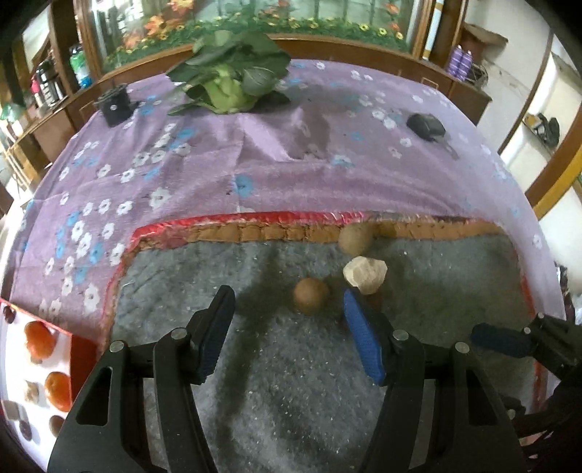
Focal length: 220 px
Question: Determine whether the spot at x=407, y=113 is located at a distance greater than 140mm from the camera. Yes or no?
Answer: Yes.

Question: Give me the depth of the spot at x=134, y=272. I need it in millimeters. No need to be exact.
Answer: About 135mm.

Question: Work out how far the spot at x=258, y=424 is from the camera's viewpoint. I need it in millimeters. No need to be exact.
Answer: About 95mm.

